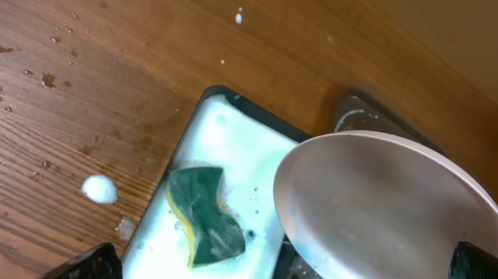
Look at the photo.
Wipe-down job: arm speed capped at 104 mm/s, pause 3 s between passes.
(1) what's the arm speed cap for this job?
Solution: The arm speed is capped at 104 mm/s.
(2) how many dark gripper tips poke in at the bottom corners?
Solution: Two, one in each bottom corner.
(3) How far left/right must the TCP travel to sit in line with the spot at <397, 225>, in inches?
Solution: right 3.3 in
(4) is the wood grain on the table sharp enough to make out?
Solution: Yes, the wood grain is clearly visible.
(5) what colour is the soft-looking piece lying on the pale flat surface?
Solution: It's dark green with a yellowish edge.
